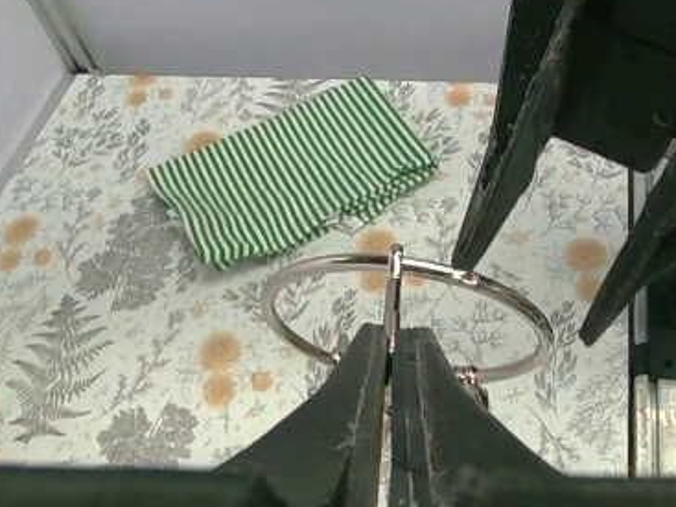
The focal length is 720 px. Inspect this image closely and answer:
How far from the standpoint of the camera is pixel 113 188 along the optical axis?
0.838 m

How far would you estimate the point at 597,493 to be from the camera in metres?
0.032

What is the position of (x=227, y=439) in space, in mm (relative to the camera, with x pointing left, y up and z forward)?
(93, -159, 624)

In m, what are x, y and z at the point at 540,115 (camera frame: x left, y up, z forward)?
(-0.065, 0.045, 0.226)

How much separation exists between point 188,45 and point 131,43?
83mm

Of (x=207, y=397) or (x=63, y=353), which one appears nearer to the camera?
(x=207, y=397)

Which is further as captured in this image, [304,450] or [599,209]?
[599,209]

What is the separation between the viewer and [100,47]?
1.003 meters

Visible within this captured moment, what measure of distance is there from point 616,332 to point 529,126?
17.72 inches

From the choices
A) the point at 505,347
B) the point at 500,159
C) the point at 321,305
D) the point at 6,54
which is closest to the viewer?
the point at 500,159

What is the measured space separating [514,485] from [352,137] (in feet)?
2.545

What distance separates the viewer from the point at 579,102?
24.5cm

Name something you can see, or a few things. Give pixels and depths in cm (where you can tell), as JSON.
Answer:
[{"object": "bench", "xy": [87, 334], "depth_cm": 72.3}, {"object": "striped cloth", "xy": [293, 166], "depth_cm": 78.8}, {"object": "keyring", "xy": [326, 262]}]

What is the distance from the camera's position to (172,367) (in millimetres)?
680

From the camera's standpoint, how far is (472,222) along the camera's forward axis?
0.215 meters

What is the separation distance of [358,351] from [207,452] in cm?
53.5

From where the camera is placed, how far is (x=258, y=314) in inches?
27.43

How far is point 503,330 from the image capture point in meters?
0.635
